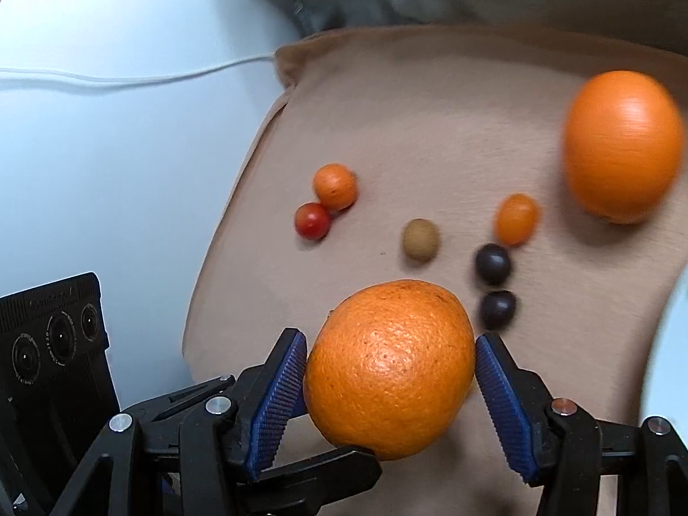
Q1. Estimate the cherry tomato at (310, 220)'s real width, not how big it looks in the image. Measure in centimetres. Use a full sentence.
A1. Measured across, the cherry tomato at (310, 220) comes to 3.0 centimetres.

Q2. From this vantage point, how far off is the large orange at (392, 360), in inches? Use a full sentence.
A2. From the viewpoint of this photo, the large orange at (392, 360) is 4.0 inches away.

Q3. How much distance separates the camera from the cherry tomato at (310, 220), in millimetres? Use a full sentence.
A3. The cherry tomato at (310, 220) has a depth from the camera of 270 millimetres.

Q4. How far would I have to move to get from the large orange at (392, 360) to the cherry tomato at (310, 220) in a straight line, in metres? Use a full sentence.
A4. The large orange at (392, 360) and the cherry tomato at (310, 220) sit about 0.188 metres from each other.

